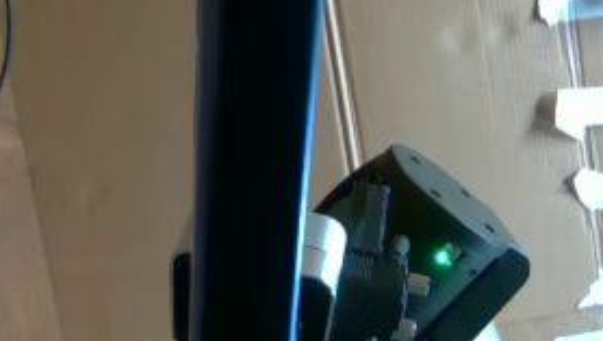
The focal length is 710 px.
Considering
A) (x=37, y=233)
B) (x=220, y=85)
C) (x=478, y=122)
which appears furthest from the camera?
(x=478, y=122)

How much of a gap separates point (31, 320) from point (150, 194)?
224mm

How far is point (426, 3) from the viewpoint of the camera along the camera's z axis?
0.938 metres

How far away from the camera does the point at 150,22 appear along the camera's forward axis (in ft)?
2.989

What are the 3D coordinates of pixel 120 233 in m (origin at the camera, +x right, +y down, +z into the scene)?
(-0.248, 0.086, 0.945)

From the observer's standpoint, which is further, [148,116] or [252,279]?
[148,116]

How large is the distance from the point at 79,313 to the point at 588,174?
0.711 m

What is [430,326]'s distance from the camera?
0.944ft

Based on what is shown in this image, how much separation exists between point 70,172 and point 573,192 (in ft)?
2.208

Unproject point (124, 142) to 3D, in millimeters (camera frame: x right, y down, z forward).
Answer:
(-239, -38, 929)

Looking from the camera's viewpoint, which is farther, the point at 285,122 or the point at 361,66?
the point at 361,66

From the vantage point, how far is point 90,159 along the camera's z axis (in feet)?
3.041

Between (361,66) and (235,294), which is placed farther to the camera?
(361,66)

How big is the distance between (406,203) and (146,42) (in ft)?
2.355

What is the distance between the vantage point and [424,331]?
0.288m

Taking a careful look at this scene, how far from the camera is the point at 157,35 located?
914 millimetres

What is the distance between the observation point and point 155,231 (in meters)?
0.950

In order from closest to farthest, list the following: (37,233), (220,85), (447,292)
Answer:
1. (220,85)
2. (447,292)
3. (37,233)

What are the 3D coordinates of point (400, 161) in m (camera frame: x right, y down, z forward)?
(0.036, -0.003, 0.271)

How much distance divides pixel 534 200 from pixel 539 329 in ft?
0.581

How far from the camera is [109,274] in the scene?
951 millimetres

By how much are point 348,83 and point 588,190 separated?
0.349 metres

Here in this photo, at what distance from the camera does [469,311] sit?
28.8 centimetres
